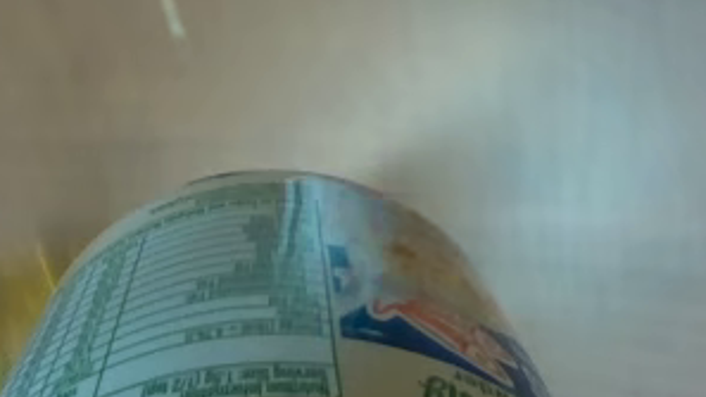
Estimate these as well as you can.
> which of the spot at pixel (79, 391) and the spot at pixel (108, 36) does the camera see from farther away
the spot at pixel (108, 36)
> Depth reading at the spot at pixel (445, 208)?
approximately 11.5 in
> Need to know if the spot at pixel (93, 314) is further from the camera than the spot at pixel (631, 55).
no
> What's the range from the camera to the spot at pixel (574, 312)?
approximately 11.2 in
